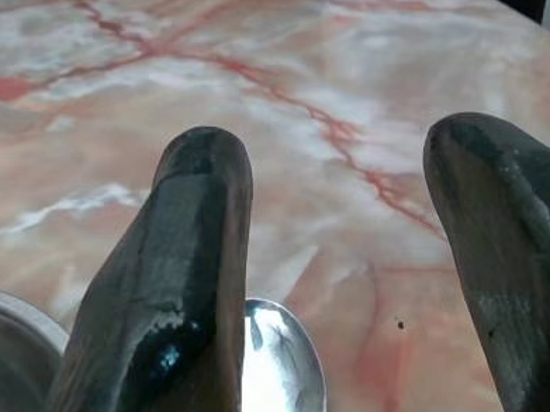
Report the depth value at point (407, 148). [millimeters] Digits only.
298
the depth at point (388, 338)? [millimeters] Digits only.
202
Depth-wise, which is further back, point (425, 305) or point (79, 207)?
point (79, 207)
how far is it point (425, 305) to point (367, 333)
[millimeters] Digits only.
26
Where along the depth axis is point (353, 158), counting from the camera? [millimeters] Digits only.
294
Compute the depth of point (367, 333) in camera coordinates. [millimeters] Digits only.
204
